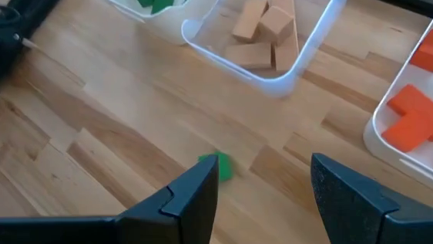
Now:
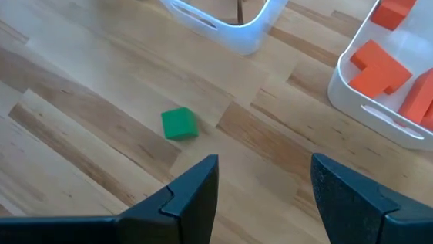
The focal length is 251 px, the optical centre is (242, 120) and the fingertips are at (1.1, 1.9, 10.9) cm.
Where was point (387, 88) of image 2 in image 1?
[430, 137]
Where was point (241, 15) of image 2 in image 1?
[274, 61]
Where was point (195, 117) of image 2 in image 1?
[229, 160]
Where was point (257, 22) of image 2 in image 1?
[290, 74]
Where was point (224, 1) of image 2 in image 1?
[258, 48]
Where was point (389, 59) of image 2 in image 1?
[431, 105]
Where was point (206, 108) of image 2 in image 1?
[240, 150]
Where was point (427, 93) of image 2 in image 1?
out of view
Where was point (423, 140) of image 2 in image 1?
out of view
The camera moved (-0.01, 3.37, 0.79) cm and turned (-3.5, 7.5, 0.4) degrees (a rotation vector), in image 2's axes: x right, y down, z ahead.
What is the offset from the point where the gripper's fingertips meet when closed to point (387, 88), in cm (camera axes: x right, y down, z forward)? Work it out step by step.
Same point in image 1: (430, 137)
Lens distortion: small
Without the rotation = (430, 137) rotated by (3.5, -7.5, -0.4) degrees = (383, 120)
Parallax in y = 120 - 88 = 32 px
Pixels from centre = 120 - 120 = 0 px
Depth = (focal length * move down - pixels from centre * move ahead) / parallax = (251 * 3.37 - 0 * 0.79) / 32 = (845.87 - 0) / 32 = 845.87 / 32 = 26.4 cm
Right of the camera ≈ 15.4 cm
Down from the camera ≈ -3.5 cm
From the fingertips = (right, down, depth) - fingertips = (15.4, -3.5, 26.4) - (1.1, 1.9, 10.9) = (14.3, -5.4, 15.5) cm
Would closing now pinch that exact spot? no
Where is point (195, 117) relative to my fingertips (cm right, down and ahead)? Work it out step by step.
Same point in image 1: (229, 160)
Lens distortion: small
Without the rotation = (229, 160) rotated by (3.5, -7.5, -0.4) degrees = (196, 145)
Parallax in y = 145 - 117 = 28 px
Pixels from centre = 145 - 120 = 25 px
Depth = (focal length * move down - pixels from centre * move ahead) / parallax = (251 * 3.37 - 25 * 0.79) / 28 = (845.87 - 19.75) / 28 = 826.12 / 28 = 29.5 cm
Right of the camera = (x - centre x) * depth / focal length = (195 - 242) * 29.5 / 251 = -5.5 cm
Down from the camera = (y - centre y) * depth / focal length = (117 - 120) * 29.5 / 251 = -0.4 cm
From the fingertips = (right, down, depth) - fingertips = (-5.5, -0.4, 29.5) - (1.1, 1.9, 10.9) = (-6.6, -2.3, 18.6) cm
Would closing now pinch that exact spot? no
